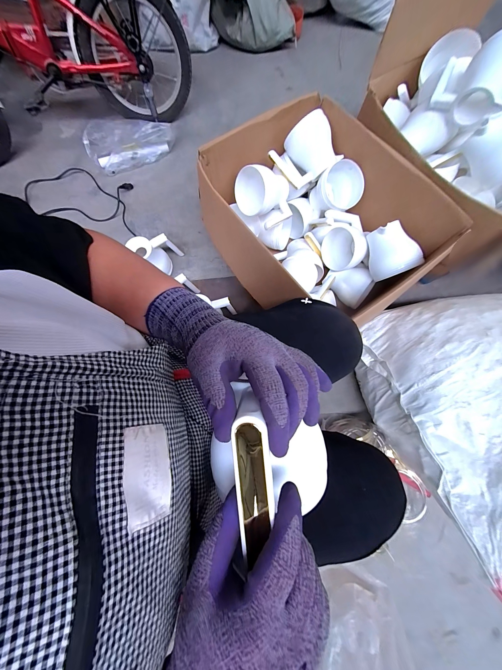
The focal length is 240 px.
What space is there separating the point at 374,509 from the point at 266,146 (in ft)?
3.137

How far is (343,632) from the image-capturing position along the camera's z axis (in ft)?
1.538

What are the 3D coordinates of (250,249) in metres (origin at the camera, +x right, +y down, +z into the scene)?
(-0.001, -0.233, 0.642)

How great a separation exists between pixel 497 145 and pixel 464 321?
0.458m

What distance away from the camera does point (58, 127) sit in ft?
3.523

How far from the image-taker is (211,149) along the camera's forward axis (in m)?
0.645

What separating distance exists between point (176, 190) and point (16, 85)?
2.945ft

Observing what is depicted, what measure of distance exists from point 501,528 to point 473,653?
0.653 metres

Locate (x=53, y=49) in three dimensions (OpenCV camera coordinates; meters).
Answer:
(-0.726, -1.048, 0.867)

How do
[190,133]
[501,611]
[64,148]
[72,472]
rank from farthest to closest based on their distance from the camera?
1. [190,133]
2. [64,148]
3. [501,611]
4. [72,472]

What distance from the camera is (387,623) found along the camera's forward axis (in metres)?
0.469

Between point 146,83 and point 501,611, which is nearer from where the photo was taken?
point 501,611

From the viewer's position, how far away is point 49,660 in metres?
0.106

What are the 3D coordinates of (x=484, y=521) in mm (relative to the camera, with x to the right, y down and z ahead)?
(483, 386, 489)

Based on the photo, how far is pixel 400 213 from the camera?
29.59 inches

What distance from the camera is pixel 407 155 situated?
661mm

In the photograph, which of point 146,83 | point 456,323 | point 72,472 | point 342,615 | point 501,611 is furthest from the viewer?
point 146,83

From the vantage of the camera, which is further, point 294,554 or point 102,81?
point 102,81

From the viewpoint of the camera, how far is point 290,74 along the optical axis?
1.186 m

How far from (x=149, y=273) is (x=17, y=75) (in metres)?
1.640

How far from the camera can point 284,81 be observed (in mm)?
1191

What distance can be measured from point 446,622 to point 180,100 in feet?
7.181

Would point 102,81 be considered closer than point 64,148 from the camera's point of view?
Yes
